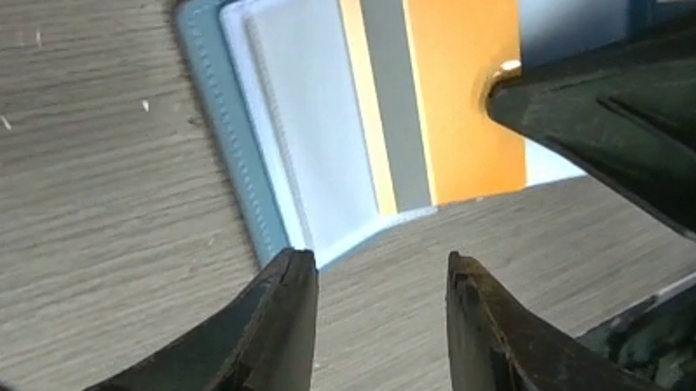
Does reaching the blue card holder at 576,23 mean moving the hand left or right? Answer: right
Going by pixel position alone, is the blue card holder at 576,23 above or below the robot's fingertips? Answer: above
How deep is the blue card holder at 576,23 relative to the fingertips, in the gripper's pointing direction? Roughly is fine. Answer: about 0.11 m
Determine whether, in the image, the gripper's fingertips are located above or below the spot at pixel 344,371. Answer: above
